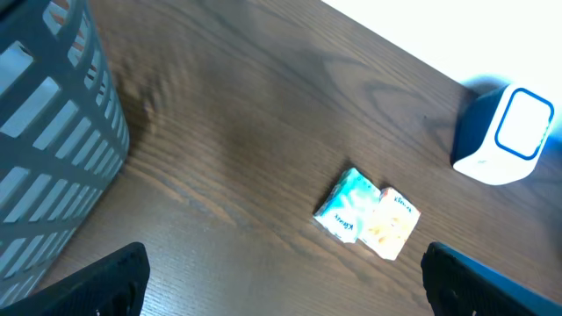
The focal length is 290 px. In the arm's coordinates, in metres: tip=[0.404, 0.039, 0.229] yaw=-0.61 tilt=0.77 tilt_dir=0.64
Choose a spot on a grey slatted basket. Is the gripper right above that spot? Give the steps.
Grey slatted basket: pixel (63, 125)
Spot straight below the gripper: (220, 242)
Error right in the picture ≈ -0.116 m
Error up in the picture ≈ 0.075 m
Picture right, in the arm's axes = (cos(yaw), sin(yaw)) = (cos(-0.61), sin(-0.61)) = (0.820, -0.573)
Picture up, in the arm's axes = (-sin(yaw), cos(yaw)) = (0.573, 0.820)
Move = error right * picture right + error up * picture up = -0.116 * (0.820, -0.573) + 0.075 * (0.573, 0.820) = (-0.052, 0.128) m
Goal = tip + move = (0.404, 0.039) + (-0.052, 0.128) = (0.352, 0.167) m
Distance to move = sqrt((-0.052)^2 + 0.128^2) = 0.138 m
Lined up (within 0.02 m)? 0.138 >= 0.02, so no
